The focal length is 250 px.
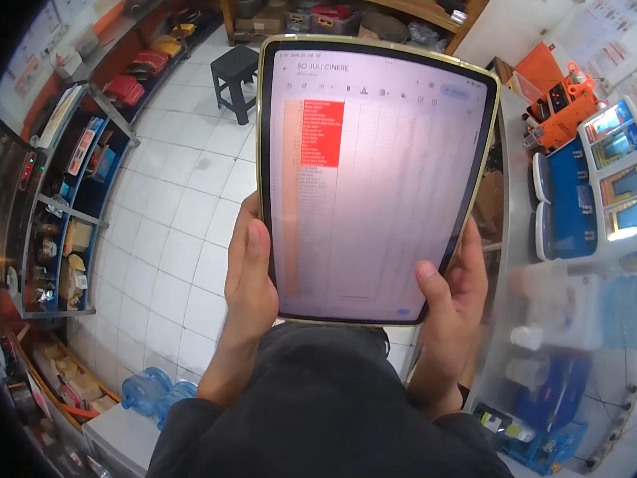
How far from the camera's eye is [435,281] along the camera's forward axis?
17.1 cm

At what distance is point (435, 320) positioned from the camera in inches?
6.81

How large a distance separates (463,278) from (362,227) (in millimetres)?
101

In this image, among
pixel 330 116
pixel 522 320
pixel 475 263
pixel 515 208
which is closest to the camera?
pixel 330 116

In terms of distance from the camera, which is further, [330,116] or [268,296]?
[268,296]

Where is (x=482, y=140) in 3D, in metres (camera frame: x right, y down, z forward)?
(0.116, -0.071, 0.137)

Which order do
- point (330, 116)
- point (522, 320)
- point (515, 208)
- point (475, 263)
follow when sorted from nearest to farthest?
point (330, 116) < point (475, 263) < point (522, 320) < point (515, 208)

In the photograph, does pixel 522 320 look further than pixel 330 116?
Yes

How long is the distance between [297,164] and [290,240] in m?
0.064

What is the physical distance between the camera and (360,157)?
0.159 meters

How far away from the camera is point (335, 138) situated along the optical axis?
0.502ft

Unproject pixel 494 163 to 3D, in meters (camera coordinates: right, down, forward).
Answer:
(1.302, -0.570, 1.422)

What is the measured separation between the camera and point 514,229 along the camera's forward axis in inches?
29.92

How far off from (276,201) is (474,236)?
0.535 ft

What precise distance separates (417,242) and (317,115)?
4.96 inches

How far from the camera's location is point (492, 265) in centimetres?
122.7

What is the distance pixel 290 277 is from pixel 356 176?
0.108m

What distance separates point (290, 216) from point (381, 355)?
299mm

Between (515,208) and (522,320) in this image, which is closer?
(522,320)

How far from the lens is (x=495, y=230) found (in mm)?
1266

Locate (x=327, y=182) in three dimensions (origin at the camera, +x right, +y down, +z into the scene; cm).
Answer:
(0.6, -4.0, 17.0)

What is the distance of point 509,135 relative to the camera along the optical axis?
2.829 ft

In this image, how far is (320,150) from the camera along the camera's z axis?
158 mm
